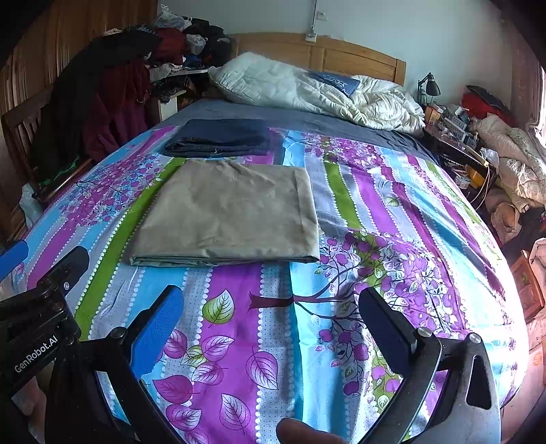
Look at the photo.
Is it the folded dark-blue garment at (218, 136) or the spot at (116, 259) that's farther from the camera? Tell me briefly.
That's the folded dark-blue garment at (218, 136).
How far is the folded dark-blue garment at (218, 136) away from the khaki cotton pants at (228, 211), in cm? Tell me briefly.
About 34.3 centimeters, straight-line.
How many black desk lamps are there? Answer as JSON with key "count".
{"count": 1}
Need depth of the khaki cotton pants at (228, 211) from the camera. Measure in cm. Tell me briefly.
35.9 centimeters or so.
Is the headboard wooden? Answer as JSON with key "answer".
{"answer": "yes"}
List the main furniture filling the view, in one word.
Bed
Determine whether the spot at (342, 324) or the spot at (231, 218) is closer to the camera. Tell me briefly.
Pretty sure it's the spot at (342, 324).
